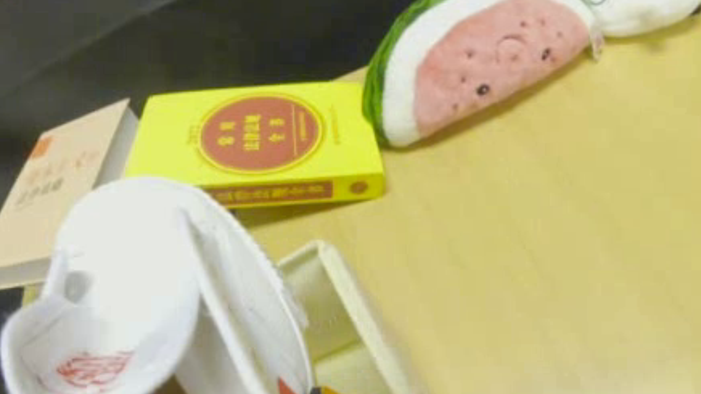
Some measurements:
Figure out the length of the yellow carton. Round it. -> Approx. 26 cm.
how far apart the yellow carton at (274, 143) and the watermelon toy at (494, 28)
Round it. -> Approx. 27 cm.
